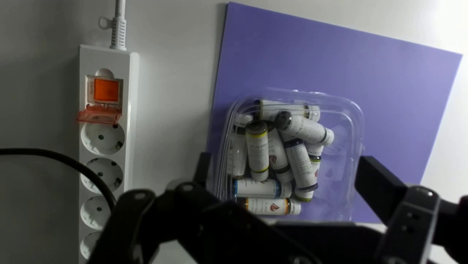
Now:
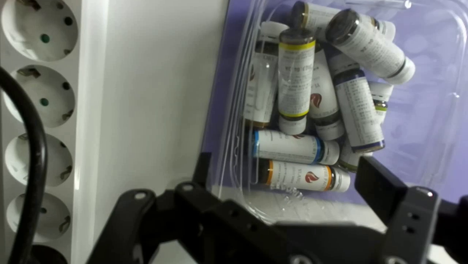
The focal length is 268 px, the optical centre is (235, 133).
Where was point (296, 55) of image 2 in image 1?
[256, 140]
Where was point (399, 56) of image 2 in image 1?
[320, 132]
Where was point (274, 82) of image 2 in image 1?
[245, 151]
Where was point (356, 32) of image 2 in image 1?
[291, 124]
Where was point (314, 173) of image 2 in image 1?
[276, 204]
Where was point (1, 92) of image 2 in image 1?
[79, 174]
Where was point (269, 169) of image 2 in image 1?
[245, 204]
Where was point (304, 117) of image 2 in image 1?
[266, 170]
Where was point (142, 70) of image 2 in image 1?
[159, 145]
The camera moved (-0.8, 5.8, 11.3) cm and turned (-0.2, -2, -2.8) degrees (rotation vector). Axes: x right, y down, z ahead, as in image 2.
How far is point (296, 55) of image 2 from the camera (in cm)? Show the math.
In image 1: (256, 140)
Lens distortion: small
Without the rotation = (256, 140) rotated by (0.2, 2, 2.8) degrees = (265, 140)
Parallax in y = 140 - 55 = 85 px
Pixels from centre = 140 - 133 = 7 px
Depth = (focal length · move down - pixels from centre · move ahead) / parallax = (268 · 5.8 - 7 · 11.3) / 85 = (1554.4 - 79.1) / 85 = 1475.3 / 85 = 17.4 cm
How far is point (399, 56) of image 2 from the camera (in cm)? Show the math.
In image 1: (320, 132)
Lens distortion: small
Without the rotation = (320, 132) rotated by (0.2, 2, 2.8) degrees = (330, 135)
Parallax in y = 135 - 56 = 79 px
Pixels from centre = 135 - 133 = 2 px
Depth = (focal length · move down - pixels from centre · move ahead) / parallax = (268 · 5.8 - 2 · 11.3) / 79 = (1554.4 - 22.6) / 79 = 1531.8 / 79 = 19.4 cm
